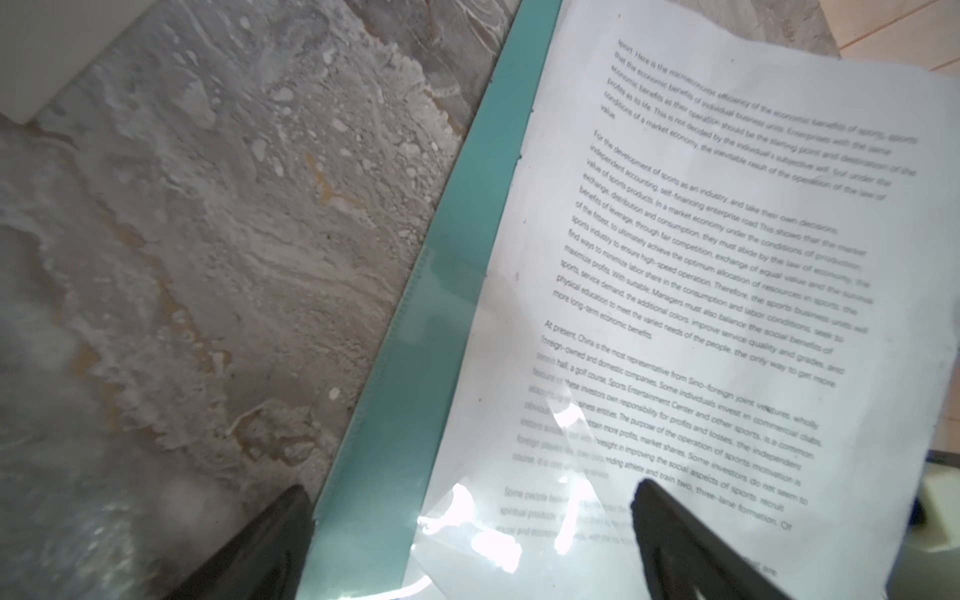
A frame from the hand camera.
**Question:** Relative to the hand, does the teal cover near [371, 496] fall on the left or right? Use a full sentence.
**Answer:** To reach the teal cover near [371, 496], the hand has to go left.

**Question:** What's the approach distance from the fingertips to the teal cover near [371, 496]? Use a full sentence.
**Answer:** Along where the gripper points, the separation between its tips and the teal cover near [371, 496] is 0.4 in.

